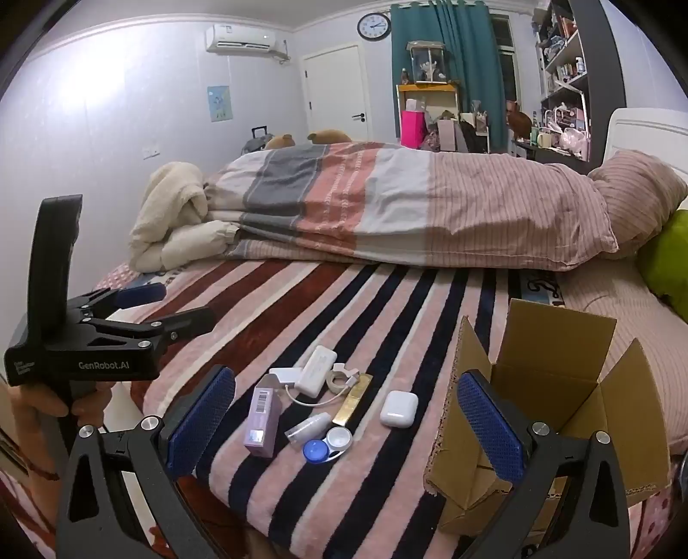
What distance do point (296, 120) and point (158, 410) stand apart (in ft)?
11.535

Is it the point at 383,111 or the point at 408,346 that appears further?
the point at 383,111

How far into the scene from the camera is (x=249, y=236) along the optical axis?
71.8 centimetres

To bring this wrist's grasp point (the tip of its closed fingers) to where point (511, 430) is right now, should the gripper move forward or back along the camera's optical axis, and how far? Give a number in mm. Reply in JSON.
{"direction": "back", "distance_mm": 65}

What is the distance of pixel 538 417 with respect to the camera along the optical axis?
0.717ft

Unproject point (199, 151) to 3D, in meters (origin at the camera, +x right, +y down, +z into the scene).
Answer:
(-1.354, -1.346, 1.974)

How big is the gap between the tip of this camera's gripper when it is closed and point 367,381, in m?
0.237

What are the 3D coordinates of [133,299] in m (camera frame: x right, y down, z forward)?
(-0.197, 0.005, 0.192)

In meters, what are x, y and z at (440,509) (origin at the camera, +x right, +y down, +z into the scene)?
(0.104, 0.229, 0.197)

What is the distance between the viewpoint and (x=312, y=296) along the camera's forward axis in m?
0.551

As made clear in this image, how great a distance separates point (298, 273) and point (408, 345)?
33.4cm

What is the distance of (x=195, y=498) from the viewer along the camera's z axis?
220 millimetres

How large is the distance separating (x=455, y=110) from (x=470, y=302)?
260.1 cm

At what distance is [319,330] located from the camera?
0.460m

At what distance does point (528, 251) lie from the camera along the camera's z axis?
0.436 meters

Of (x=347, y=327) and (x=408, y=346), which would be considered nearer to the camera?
(x=408, y=346)

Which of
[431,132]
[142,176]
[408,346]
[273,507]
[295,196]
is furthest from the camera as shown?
[431,132]

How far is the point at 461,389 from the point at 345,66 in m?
3.590

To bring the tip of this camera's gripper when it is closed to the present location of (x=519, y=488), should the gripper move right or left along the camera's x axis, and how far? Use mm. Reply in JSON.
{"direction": "right", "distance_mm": 43}

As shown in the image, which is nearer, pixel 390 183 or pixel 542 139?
pixel 390 183

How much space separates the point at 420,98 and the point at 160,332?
3019mm

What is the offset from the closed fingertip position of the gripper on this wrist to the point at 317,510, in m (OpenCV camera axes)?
(-0.029, 0.198, 0.086)

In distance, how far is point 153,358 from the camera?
115mm

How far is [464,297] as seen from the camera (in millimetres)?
500

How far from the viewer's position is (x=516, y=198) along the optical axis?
1.449 ft

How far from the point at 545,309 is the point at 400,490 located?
9.44 inches

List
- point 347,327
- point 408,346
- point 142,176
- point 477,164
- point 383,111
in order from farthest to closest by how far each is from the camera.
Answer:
point 383,111 → point 142,176 → point 477,164 → point 347,327 → point 408,346
